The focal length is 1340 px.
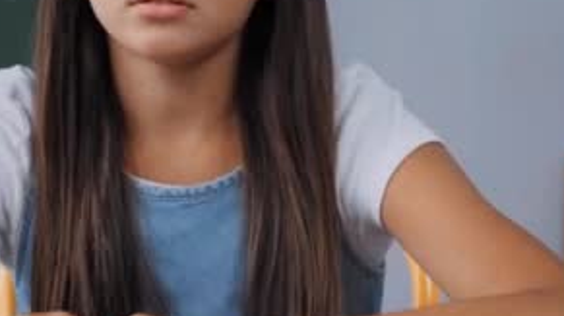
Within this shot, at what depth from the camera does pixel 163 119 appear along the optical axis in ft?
4.09

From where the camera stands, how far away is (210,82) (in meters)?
1.24

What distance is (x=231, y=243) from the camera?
1.24m

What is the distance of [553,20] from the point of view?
231cm

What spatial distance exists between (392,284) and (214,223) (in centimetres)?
114

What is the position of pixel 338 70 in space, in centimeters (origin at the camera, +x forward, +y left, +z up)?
(136, -6, 9)

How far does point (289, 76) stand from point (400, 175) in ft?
0.47

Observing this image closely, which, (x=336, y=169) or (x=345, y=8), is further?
(x=345, y=8)

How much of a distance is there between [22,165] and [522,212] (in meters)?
1.27

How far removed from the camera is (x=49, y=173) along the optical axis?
120 centimetres

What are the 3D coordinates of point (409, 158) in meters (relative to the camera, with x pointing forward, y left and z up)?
(1.18, -0.11, 0.00)

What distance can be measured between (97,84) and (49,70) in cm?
5

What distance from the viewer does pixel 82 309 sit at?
1178mm

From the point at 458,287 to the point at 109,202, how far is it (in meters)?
0.32

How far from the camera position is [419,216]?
3.77ft

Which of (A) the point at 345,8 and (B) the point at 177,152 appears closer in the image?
(B) the point at 177,152

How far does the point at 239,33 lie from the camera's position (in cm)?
124

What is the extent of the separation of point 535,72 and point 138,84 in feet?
4.01

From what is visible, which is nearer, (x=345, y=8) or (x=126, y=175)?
(x=126, y=175)

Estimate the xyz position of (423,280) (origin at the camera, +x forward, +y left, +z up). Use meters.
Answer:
(1.24, -0.13, -0.11)

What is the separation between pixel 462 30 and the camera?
229cm
